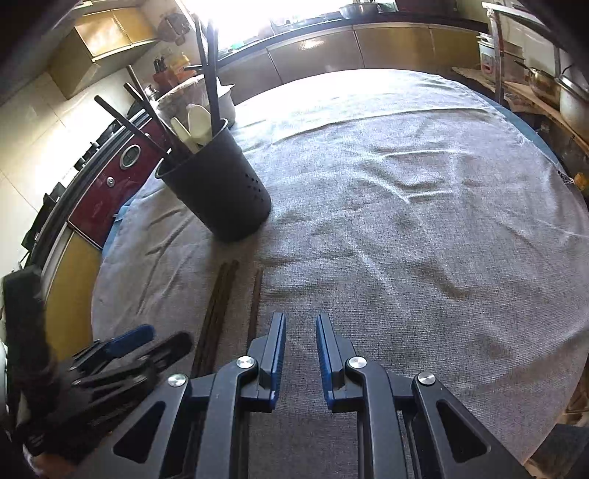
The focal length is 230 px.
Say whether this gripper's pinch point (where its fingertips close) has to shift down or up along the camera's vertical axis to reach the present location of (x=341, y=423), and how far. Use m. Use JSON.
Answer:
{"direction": "down", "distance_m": 0.068}

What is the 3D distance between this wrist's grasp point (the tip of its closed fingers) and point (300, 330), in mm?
33

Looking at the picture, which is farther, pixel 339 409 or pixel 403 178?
pixel 403 178

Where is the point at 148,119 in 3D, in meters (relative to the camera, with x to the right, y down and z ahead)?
(-0.543, -0.510, 0.568)

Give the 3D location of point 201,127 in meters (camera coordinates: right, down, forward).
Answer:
(-0.096, -0.131, 0.181)

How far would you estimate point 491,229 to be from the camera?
138mm

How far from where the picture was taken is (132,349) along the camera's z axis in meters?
0.16

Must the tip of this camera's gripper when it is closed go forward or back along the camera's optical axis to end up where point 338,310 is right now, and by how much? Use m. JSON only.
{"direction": "forward", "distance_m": 0.027}

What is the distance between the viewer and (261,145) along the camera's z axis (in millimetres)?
326

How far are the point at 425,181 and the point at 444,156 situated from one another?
0.175ft

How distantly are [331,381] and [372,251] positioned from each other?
0.12 m

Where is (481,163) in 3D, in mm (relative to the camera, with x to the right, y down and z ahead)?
(202, -107, 171)

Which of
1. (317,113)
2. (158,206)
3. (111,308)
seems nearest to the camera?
(111,308)

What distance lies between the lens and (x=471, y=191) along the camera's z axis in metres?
0.16

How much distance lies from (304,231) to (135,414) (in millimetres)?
184

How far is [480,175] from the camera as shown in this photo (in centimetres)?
16.5

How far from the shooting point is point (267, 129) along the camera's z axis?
1.176ft

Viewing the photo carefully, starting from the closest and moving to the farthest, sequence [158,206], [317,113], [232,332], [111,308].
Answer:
[232,332]
[111,308]
[317,113]
[158,206]

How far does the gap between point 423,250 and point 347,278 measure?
0.06m

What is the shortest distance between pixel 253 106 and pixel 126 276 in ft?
1.63

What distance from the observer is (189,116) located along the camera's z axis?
18.1 cm

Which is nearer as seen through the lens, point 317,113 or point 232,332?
point 232,332

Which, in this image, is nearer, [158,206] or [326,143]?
[326,143]

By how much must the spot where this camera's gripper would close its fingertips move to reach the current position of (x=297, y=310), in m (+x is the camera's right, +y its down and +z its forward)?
(-0.002, 0.002, 0.038)

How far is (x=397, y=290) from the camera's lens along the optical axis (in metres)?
0.15

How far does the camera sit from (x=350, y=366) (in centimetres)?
7.6

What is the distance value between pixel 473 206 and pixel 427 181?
52 millimetres
